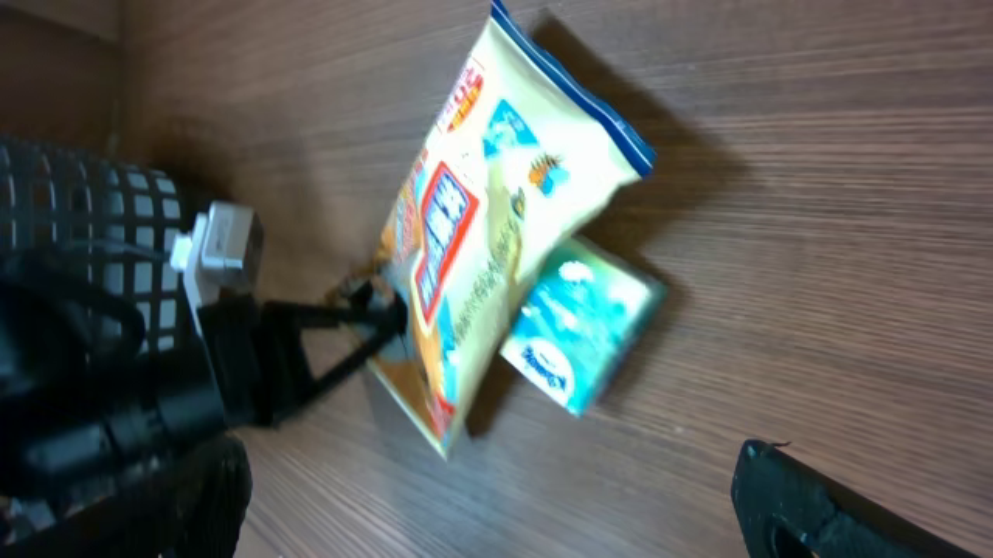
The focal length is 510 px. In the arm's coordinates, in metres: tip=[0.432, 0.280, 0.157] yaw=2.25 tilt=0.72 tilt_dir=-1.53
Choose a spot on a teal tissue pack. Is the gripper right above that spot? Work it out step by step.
Teal tissue pack: pixel (591, 303)
Where the gripper would land: (701, 349)
Gap right in the image: about -0.043 m
Gap up in the image: about 0.020 m
Image right, in the arm's axes = (cos(yaw), sin(yaw)) = (cos(2.25), sin(2.25)) = (-0.628, 0.778)
Image up, in the arm's axes = (-sin(yaw), cos(yaw)) = (-0.778, -0.628)
Move = gap right * image right + gap up * image up = -0.043 * (-0.628, 0.778) + 0.020 * (-0.778, -0.628) = (0.011, -0.046) m
Target = tip + move = (0.432, 0.280) + (0.011, -0.046) = (0.443, 0.234) m
Length of the move = sqrt(0.011^2 + (-0.046)^2) = 0.047 m
Lined up (within 0.02 m)? 0.047 >= 0.02, so no
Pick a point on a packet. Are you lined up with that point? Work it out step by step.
Packet: pixel (532, 152)
Where the gripper would land: (701, 349)
Gap right in the image: about -0.063 m
Gap up in the image: about 0.089 m
Image right, in the arm's axes = (cos(yaw), sin(yaw)) = (cos(2.25), sin(2.25)) = (-0.628, 0.778)
Image up, in the arm's axes = (-sin(yaw), cos(yaw)) = (-0.778, -0.628)
Move = gap right * image right + gap up * image up = -0.063 * (-0.628, 0.778) + 0.089 * (-0.778, -0.628) = (-0.030, -0.105) m
Target = tip + move = (0.432, 0.280) + (-0.030, -0.105) = (0.402, 0.175) m
Length of the move = sqrt((-0.030)^2 + (-0.105)^2) = 0.109 m
Lined up (within 0.02 m)? 0.109 >= 0.02, so no
